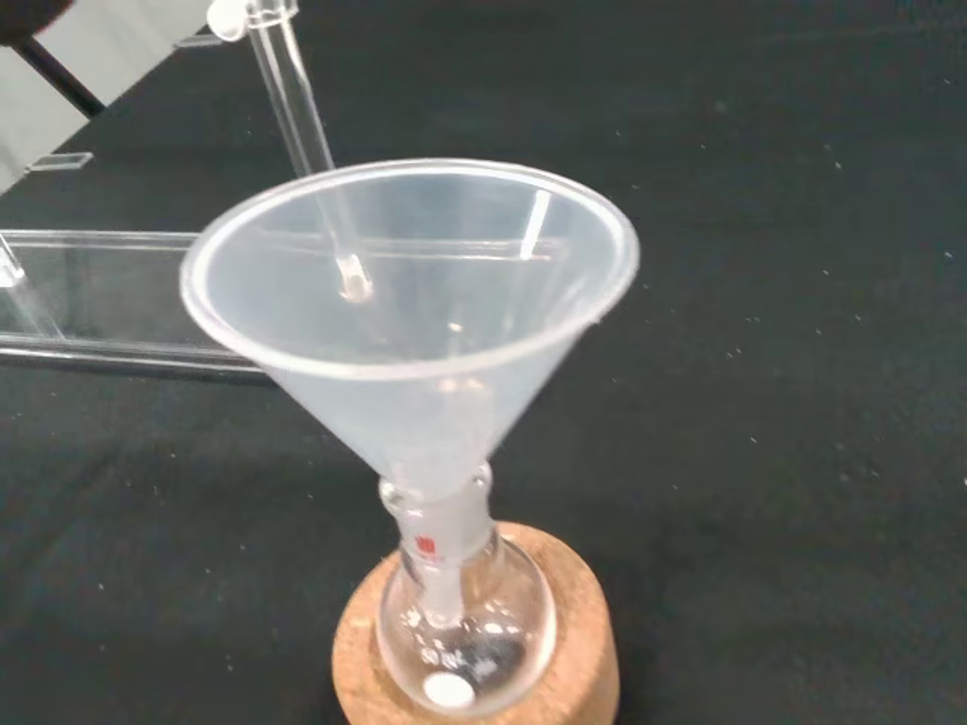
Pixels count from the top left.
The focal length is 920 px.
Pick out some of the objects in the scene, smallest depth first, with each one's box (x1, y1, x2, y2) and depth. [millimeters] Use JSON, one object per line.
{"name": "clear glass tube", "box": [248, 0, 334, 177], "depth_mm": 348}
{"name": "clear rectangular tray", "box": [0, 230, 260, 375], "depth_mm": 479}
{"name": "clear glass tube", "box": [0, 234, 63, 338], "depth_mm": 484}

